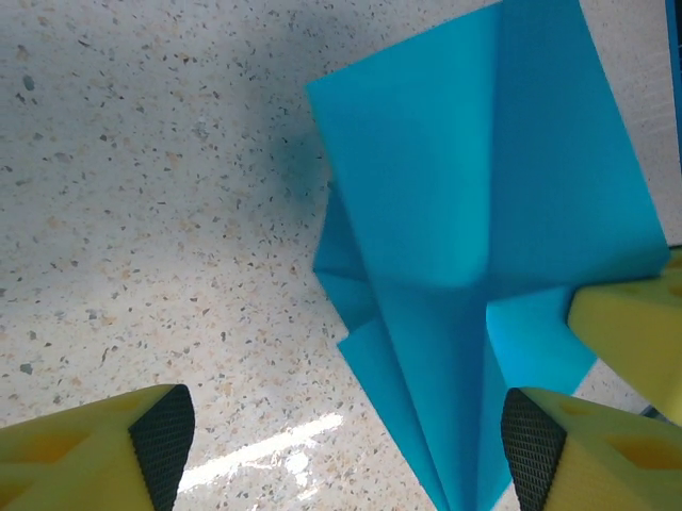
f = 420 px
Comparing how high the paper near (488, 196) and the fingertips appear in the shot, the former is higher.
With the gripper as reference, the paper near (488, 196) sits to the right.
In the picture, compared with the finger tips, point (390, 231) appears higher.
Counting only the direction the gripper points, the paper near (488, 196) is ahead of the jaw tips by 7.2 cm.
